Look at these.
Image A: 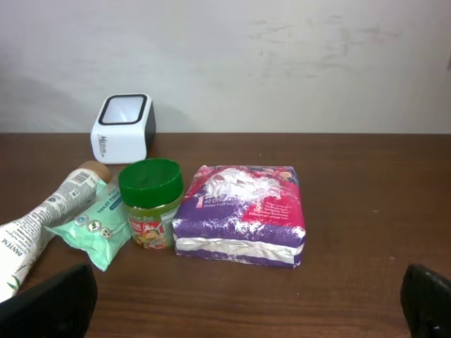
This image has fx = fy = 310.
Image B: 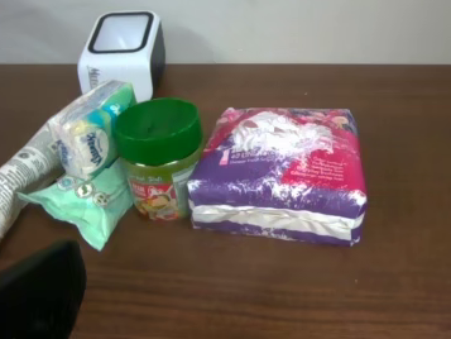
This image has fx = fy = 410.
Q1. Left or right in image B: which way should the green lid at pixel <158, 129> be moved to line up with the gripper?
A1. right

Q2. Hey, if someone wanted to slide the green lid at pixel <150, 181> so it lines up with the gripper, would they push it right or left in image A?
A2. right

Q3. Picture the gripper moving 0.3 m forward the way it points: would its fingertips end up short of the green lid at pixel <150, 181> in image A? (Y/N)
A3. N

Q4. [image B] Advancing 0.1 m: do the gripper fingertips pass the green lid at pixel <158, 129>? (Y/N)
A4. N

